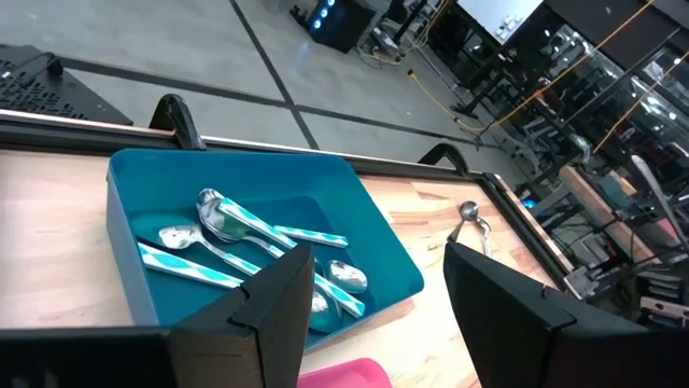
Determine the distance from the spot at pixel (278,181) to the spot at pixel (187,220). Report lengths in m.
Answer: It comes to 0.107 metres.
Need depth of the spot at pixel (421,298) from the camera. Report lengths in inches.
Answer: Maybe 18.0 inches.
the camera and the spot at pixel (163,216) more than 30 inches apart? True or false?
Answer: false
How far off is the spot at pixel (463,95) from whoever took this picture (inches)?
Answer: Approximately 209.1 inches.
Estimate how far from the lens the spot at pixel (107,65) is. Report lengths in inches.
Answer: It's 63.2 inches away.
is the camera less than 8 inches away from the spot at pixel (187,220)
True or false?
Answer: false
